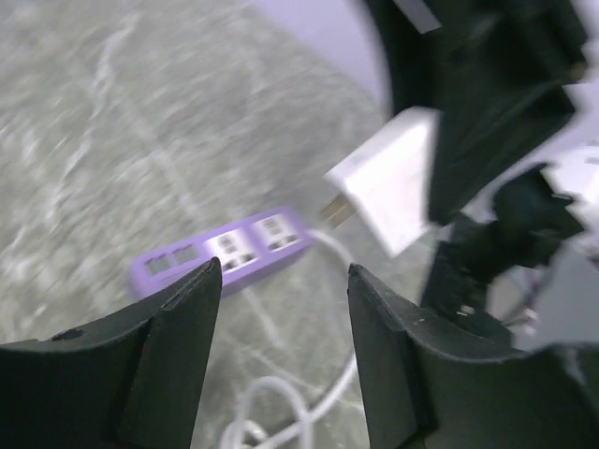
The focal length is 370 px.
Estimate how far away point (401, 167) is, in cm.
17.2
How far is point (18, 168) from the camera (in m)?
0.297
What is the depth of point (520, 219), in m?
0.366
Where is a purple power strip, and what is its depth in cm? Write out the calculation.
Location: (256, 245)
Edge pixels: (209, 231), (231, 292)
Apparent span = sqrt((231 - 209)**2 + (292 - 231)**2) = 65 px
Physical span ~ 5.4 cm
Distance = focal length * physical span / apparent span = 370 * 5.4 / 65 = 30.7 cm
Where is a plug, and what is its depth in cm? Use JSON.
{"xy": [381, 181], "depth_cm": 17.1}
